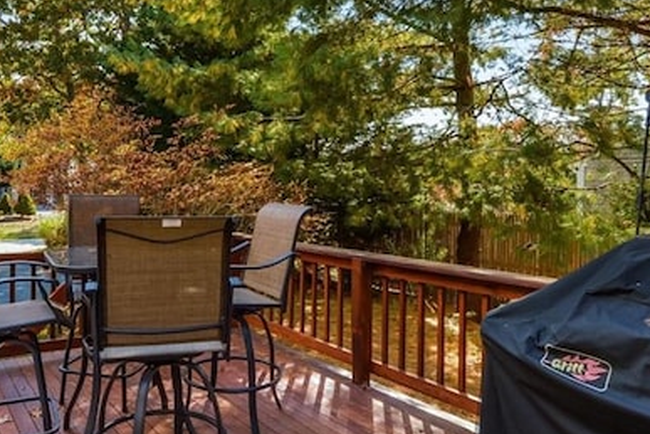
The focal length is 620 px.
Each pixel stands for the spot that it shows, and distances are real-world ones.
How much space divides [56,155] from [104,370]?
3.96 m

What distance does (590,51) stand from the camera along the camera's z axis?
5491 millimetres

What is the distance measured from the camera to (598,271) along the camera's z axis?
2.22 meters

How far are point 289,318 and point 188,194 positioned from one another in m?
2.75

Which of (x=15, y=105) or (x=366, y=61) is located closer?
(x=366, y=61)

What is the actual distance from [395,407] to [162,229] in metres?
1.97

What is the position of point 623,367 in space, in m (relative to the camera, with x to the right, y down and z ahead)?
(0.81, 0.41, 1.82)

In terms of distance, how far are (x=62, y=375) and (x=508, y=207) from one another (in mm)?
4285

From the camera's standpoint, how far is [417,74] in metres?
6.05

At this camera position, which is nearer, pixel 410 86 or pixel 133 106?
pixel 410 86

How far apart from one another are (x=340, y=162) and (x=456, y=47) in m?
3.23

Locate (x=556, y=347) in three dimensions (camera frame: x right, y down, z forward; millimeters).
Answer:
(708, 401, 2035)

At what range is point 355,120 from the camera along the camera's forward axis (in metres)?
6.01

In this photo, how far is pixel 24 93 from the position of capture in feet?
37.4

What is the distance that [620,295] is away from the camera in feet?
6.65

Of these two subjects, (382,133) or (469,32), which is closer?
(469,32)

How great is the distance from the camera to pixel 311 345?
442 cm

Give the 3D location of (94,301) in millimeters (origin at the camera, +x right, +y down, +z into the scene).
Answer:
(-852, 314, 2204)

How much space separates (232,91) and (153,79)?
1001 millimetres

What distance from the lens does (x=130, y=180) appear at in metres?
6.75

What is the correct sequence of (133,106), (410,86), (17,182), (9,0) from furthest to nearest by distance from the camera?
1. (9,0)
2. (133,106)
3. (17,182)
4. (410,86)

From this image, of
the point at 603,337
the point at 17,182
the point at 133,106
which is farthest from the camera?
the point at 133,106

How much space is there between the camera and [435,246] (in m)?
9.42
